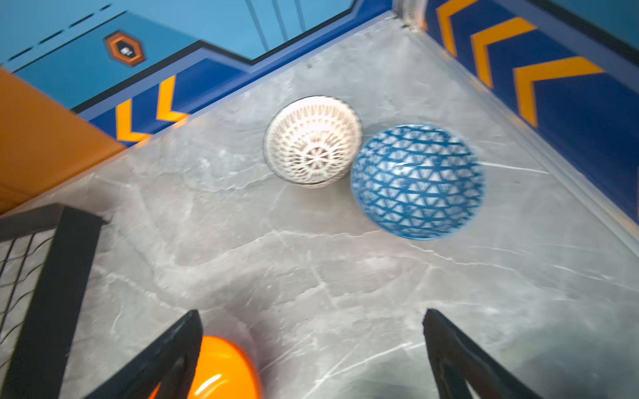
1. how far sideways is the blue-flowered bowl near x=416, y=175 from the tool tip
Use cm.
12.5 cm right
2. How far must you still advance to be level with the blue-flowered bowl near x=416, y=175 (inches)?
7.1 in
